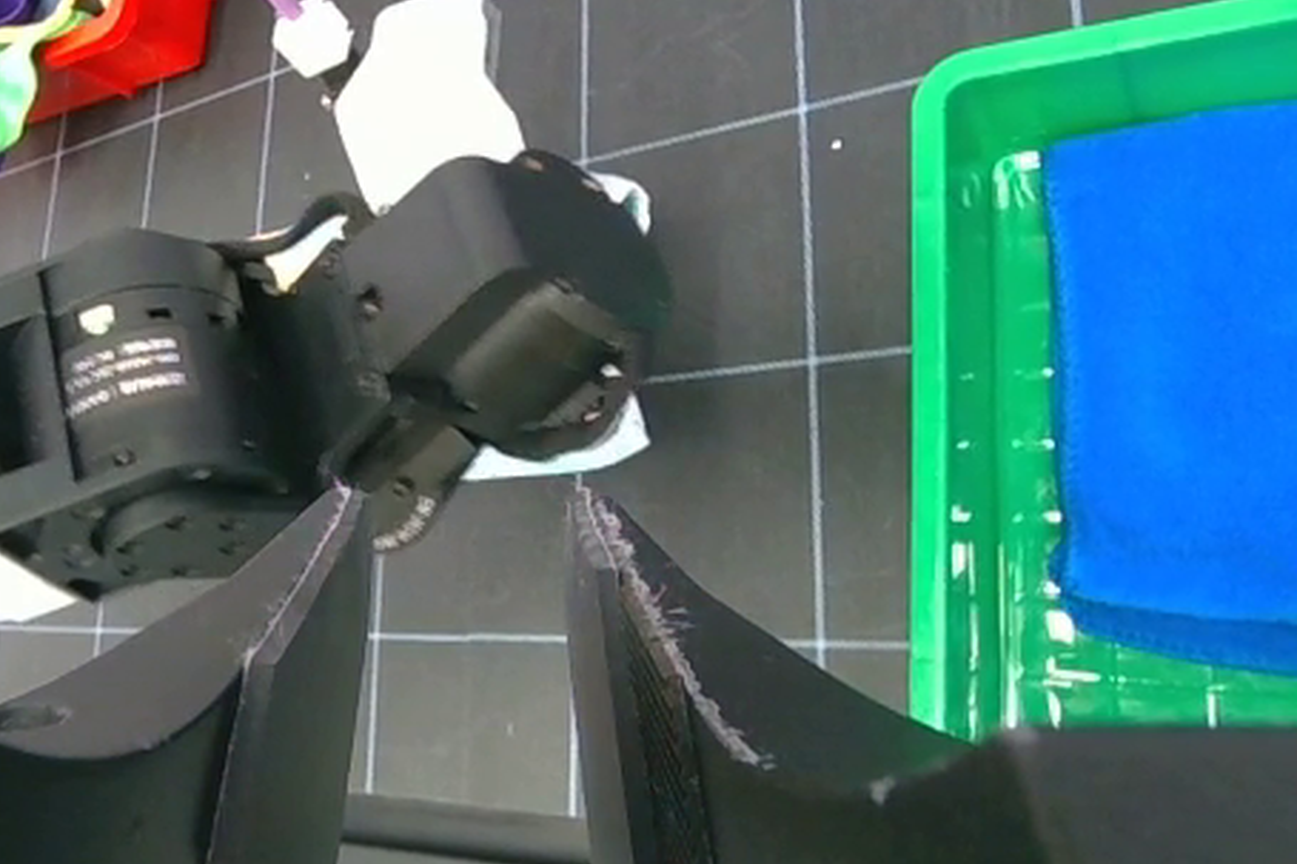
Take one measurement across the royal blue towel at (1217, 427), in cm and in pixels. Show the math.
Actual span ≈ 17.3 cm
Endpoints: (1217, 112), (1217, 662)
Apparent span = 662 − 112 = 550 px
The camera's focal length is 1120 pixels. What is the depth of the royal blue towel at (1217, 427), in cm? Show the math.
Distance from the camera = focal length × actual span / apparent span = 1120 × 17.3 / 550 = 35.2 cm
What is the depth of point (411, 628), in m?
0.52
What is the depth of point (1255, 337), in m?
0.33
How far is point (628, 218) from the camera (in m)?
0.29
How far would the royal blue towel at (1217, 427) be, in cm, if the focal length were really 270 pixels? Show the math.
Distance from the camera = focal length × actual span / apparent span = 270 × 17.3 / 550 = 8.5 cm
